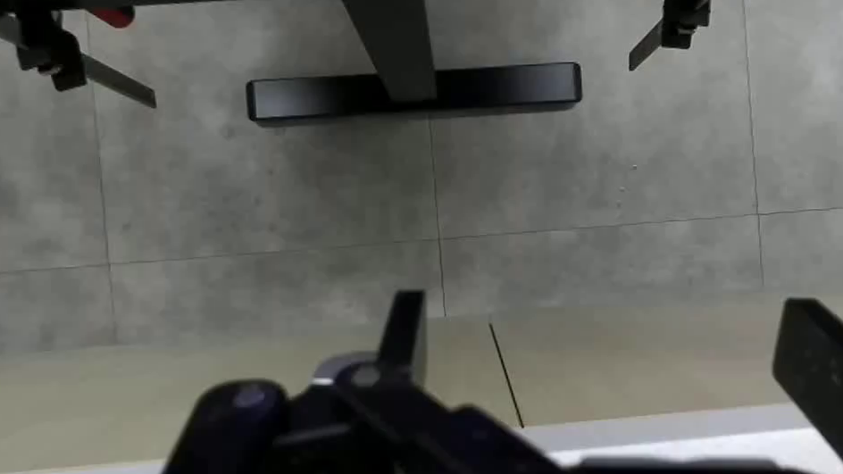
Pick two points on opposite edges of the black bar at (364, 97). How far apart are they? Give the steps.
True size ≈ 60.1 cm
Edge pixels: (247, 104), (580, 85)
Size in pixels = √((580 − 247)² + (104 − 85)²) = 334 px
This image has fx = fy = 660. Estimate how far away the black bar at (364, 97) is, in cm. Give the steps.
Depth = focal length × true size / size in pixels = 660 × 60.1 / 334 = 118.8 cm
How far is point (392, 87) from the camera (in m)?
1.041
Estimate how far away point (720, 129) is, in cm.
124.9
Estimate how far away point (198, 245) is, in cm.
121.5
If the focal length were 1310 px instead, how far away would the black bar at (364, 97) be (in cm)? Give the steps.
Depth = focal length × true size / size in pixels = 1310 × 60.1 / 334 = 235.7 cm
